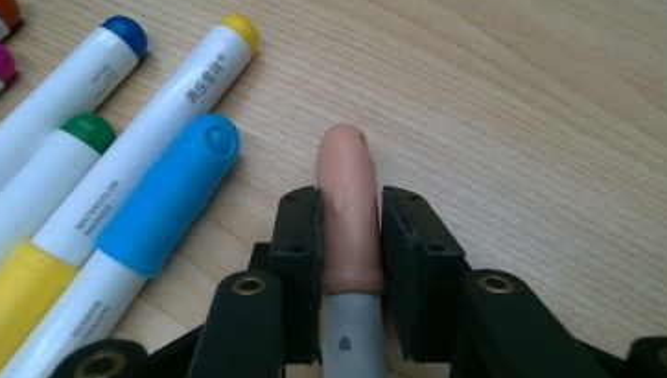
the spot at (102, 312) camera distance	92 millimeters
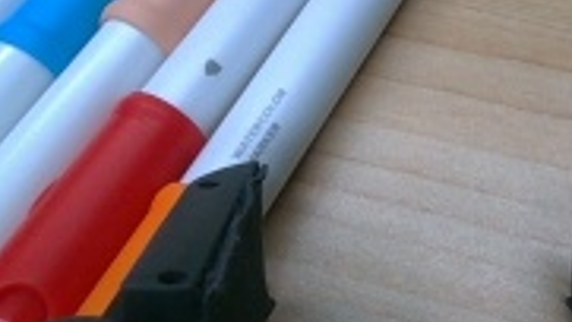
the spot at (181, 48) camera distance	127 millimeters
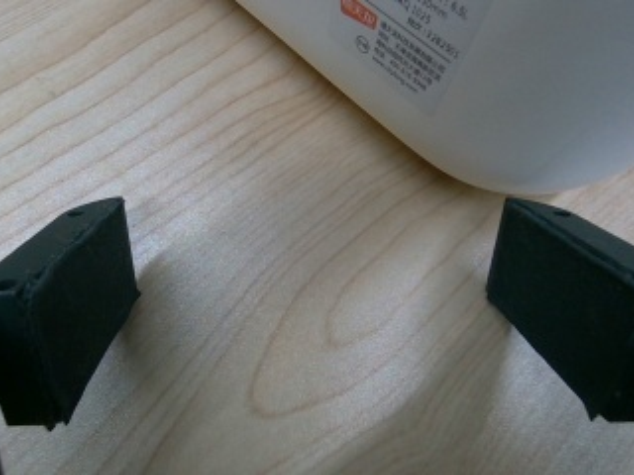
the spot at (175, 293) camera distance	108 millimeters
